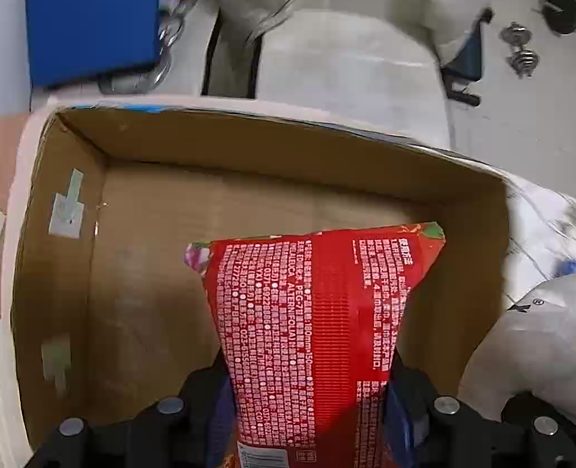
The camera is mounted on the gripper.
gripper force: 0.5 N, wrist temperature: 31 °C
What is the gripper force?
0.5 N
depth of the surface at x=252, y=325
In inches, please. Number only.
3.6
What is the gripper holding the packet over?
an open cardboard box
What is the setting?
a cluttered tabletop
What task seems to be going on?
packing an item into a box
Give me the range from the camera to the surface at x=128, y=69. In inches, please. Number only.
23.0
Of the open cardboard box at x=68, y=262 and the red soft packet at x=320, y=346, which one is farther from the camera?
open cardboard box
